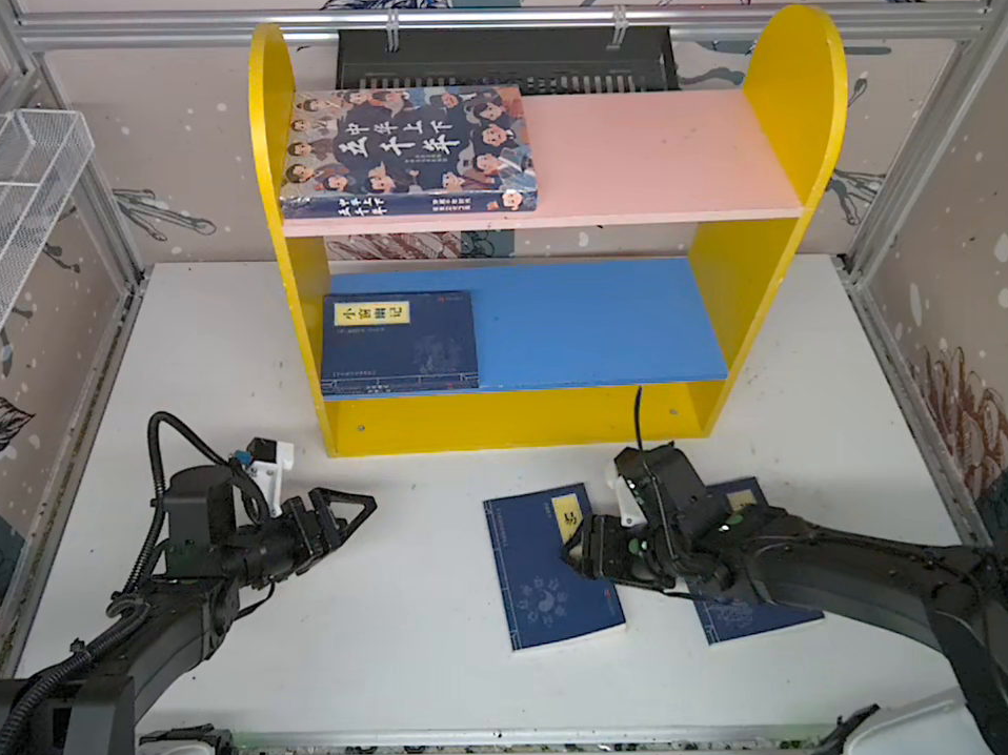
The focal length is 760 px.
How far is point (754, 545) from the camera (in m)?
0.64
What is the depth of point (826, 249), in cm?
124.4
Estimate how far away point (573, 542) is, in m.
0.86
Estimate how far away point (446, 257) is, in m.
1.25
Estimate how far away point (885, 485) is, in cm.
98.2
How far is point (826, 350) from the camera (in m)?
1.12
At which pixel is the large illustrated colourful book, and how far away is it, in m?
(355, 150), 0.731 m
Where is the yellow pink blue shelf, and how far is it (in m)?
(571, 352), 0.923 m
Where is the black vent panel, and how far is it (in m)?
(642, 59), 0.929 m
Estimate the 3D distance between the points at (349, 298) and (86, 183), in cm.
46.6
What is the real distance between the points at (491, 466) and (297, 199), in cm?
48.2
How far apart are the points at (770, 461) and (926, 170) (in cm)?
49.0
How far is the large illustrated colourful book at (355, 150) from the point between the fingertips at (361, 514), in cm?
40.3
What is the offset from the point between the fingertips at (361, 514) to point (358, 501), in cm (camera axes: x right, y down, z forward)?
0.1, -2.4, -3.8
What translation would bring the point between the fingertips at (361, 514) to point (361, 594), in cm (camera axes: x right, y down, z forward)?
-0.3, 9.8, 2.2
